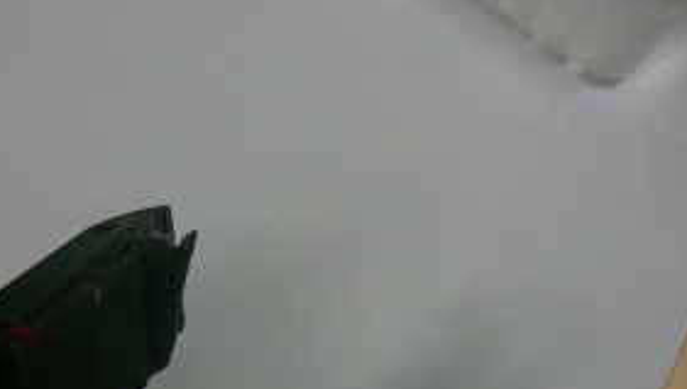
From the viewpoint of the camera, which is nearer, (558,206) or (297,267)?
(297,267)

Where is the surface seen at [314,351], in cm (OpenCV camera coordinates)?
(-0.9, 5.1, 17.3)

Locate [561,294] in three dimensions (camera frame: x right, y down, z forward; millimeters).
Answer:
(86, 40, 202)

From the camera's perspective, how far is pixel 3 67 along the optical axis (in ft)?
0.750

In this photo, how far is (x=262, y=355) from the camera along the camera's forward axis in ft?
0.557

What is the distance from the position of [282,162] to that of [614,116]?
0.186 metres

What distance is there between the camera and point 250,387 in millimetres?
163

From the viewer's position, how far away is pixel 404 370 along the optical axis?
174 mm

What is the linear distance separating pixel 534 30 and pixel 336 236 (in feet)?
0.620

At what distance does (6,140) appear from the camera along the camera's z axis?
207 mm

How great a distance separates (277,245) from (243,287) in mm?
21

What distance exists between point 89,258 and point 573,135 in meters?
0.246

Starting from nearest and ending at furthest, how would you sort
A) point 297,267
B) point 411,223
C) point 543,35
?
point 297,267, point 411,223, point 543,35

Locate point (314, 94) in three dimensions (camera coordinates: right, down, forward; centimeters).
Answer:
(-1.3, -4.6, 25.0)

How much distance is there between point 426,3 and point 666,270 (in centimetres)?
19.8

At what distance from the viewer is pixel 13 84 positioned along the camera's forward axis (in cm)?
22.4

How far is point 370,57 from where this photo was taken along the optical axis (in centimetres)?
27.4

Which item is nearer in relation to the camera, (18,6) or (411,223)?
(411,223)

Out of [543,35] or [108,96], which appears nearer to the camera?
[108,96]

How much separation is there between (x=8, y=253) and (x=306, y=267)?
95 millimetres

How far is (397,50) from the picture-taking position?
0.283 m

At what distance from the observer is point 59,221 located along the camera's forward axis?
7.44 inches

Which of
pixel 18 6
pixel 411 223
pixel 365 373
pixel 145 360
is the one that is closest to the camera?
pixel 145 360
